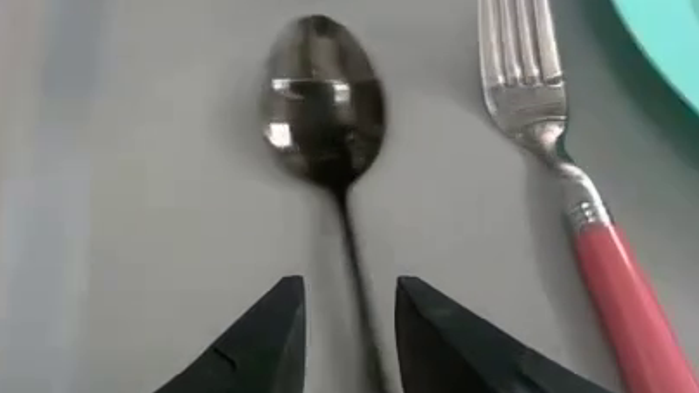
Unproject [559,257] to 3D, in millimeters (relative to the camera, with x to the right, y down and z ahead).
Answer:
(62, 18, 172)

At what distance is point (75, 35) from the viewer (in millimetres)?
209

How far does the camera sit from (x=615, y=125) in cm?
19.8

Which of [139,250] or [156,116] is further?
[156,116]

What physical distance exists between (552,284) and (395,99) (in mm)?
80

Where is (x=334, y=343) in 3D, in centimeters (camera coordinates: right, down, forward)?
(-0.4, 4.1, 15.6)

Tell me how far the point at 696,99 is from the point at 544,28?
54 mm

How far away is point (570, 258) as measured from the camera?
0.172 metres

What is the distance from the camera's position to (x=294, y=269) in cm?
16.7

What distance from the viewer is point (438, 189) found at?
0.599 ft

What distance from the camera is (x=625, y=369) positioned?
0.152 m

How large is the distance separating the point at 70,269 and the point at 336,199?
8.4 cm

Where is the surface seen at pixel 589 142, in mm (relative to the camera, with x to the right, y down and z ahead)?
(79, -18, 194)

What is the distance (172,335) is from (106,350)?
0.019 metres

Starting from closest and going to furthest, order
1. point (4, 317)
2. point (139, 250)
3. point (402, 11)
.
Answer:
point (4, 317) < point (139, 250) < point (402, 11)

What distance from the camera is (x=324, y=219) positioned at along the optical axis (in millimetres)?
176

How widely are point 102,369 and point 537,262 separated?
12.8 cm

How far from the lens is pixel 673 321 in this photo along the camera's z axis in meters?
0.163

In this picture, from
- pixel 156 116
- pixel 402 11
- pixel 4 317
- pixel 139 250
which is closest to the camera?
pixel 4 317

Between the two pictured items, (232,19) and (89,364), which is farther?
(232,19)

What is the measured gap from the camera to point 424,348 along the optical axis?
0.284 feet

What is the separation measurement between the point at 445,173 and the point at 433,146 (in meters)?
0.011
